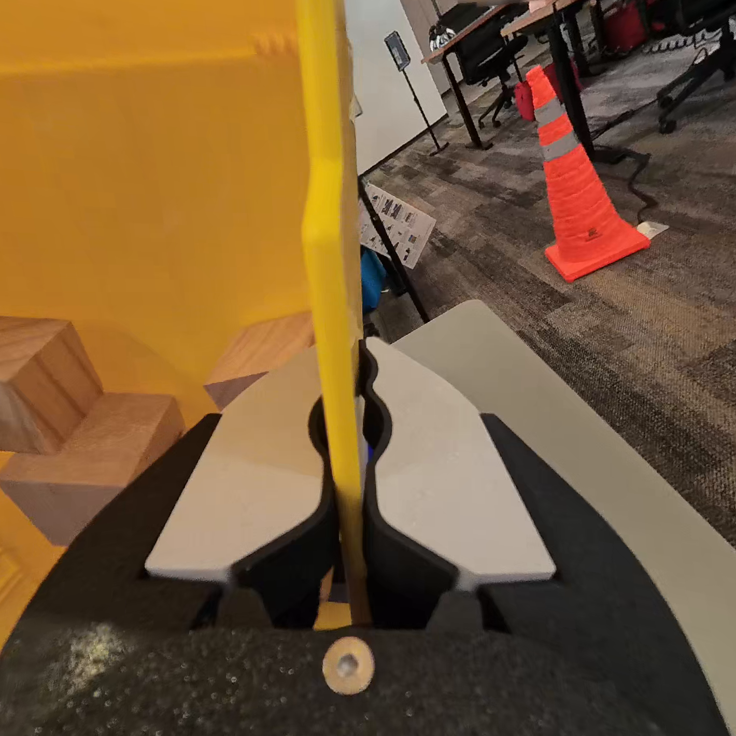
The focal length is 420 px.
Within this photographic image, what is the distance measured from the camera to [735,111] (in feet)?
6.410

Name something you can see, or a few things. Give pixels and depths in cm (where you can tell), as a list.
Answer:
- grey tabletop [583,499]
- orange traffic cone [578,197]: 153.1 cm

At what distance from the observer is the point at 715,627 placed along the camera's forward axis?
19.6 cm

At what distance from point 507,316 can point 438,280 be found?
66.6cm

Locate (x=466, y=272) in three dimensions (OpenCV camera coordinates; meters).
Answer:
(0.498, -0.486, 2.169)

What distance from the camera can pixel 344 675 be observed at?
5.1 centimetres

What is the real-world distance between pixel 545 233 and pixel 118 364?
7.162 ft

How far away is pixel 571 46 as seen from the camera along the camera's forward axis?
3507 mm

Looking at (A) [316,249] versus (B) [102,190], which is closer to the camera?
(A) [316,249]

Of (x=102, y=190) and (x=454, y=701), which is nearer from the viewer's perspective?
(x=454, y=701)

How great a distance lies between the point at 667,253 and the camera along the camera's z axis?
147.7cm

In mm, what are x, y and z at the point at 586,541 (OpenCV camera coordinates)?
(36, 28, 69)

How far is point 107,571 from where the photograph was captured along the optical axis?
0.199 feet

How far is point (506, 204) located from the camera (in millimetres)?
2565

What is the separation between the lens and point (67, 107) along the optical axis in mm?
135

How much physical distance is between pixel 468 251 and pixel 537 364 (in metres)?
2.101

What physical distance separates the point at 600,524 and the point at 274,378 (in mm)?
75
